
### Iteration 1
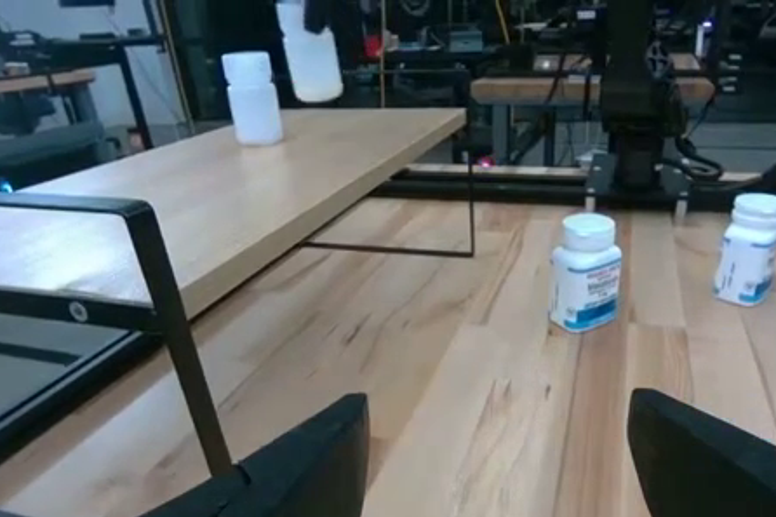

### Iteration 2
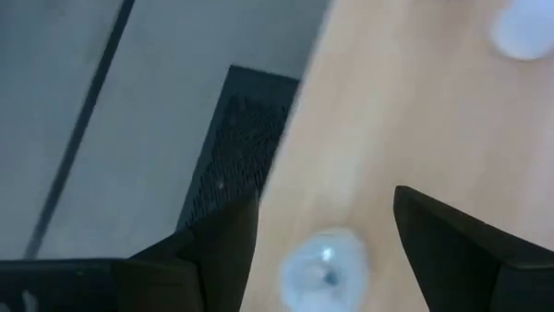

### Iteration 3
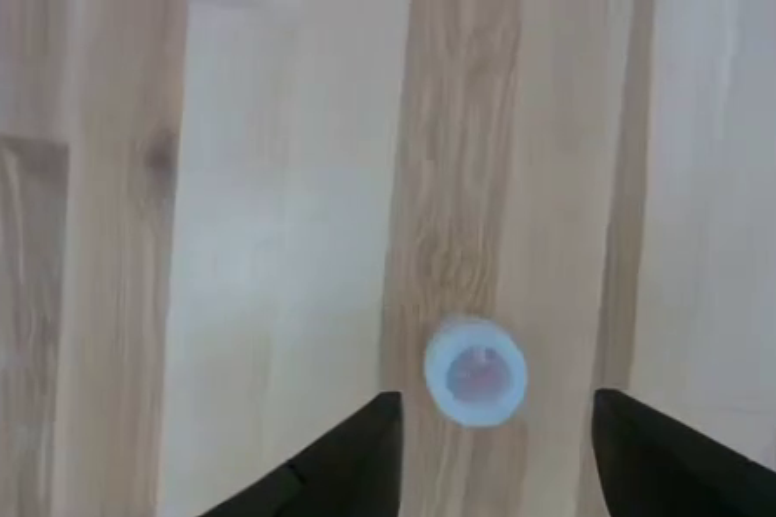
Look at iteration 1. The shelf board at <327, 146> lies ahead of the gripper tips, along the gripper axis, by 31.9 centimetres.
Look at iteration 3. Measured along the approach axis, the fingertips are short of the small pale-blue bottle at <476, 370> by 7.8 centimetres.
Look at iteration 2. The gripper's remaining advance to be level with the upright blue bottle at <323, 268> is 3.4 centimetres.
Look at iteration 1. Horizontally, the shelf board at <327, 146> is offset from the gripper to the left.
